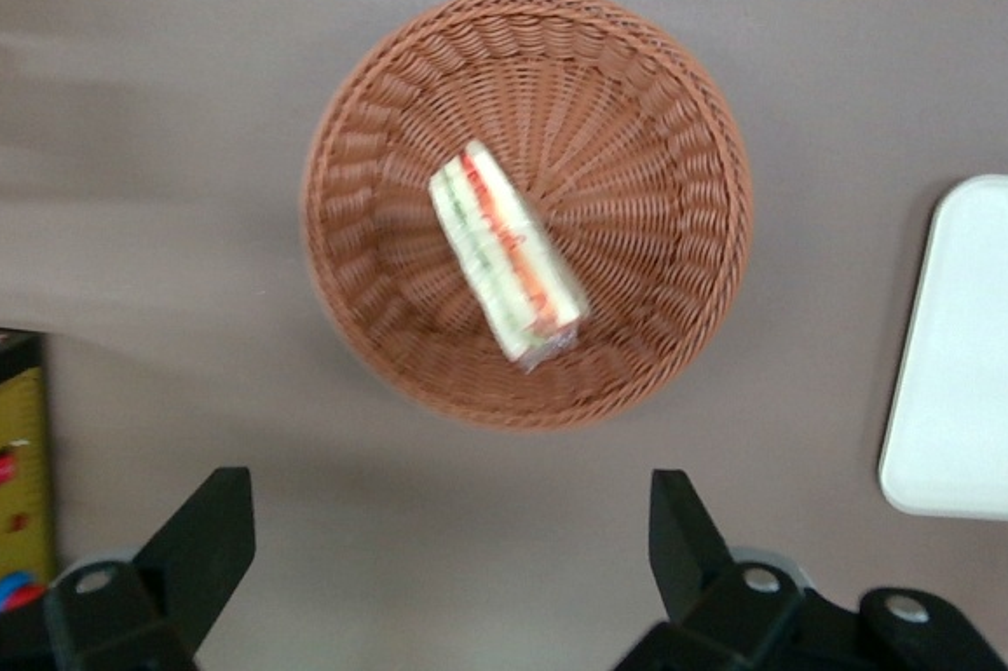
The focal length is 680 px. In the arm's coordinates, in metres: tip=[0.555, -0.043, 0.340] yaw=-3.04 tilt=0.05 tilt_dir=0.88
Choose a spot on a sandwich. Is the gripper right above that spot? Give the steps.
Sandwich: pixel (506, 255)
Where the gripper would land: (498, 268)
Offset right in the image ≈ 0.005 m
Offset up in the image ≈ 0.007 m
Image right, in the arm's axes = (cos(yaw), sin(yaw)) = (cos(-3.04), sin(-3.04)) = (-0.995, -0.101)
Image up, in the arm's axes = (-sin(yaw), cos(yaw)) = (0.101, -0.995)
Move = offset right × image right + offset up × image up = 0.005 × (-0.995, -0.101) + 0.007 × (0.101, -0.995) = (-0.004, -0.007) m
New position = tip + move = (0.555, -0.043) + (-0.004, -0.007) = (0.551, -0.050) m
Length of the move = √((-0.004)² + (-0.007)²) = 0.008 m
Lined up (within 0.02 m)? 0.008 < 0.02, so yes
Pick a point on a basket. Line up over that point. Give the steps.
Basket: pixel (660, 183)
Where the gripper would land: (498, 268)
Offset right in the image ≈ 0.110 m
Offset up in the image ≈ 0.040 m
Image right, in the arm's axes = (cos(yaw), sin(yaw)) = (cos(-3.04), sin(-3.04)) = (-0.995, -0.101)
Image up, in the arm's axes = (-sin(yaw), cos(yaw)) = (0.101, -0.995)
Move = offset right × image right + offset up × image up = 0.110 × (-0.995, -0.101) + 0.040 × (0.101, -0.995) = (-0.105, -0.051) m
New position = tip + move = (0.555, -0.043) + (-0.105, -0.051) = (0.450, -0.094) m
Length of the move = √((-0.105)² + (-0.051)²) = 0.117 m
Lined up to begin with (within 0.02 m)? 0.117 ≥ 0.02, so no
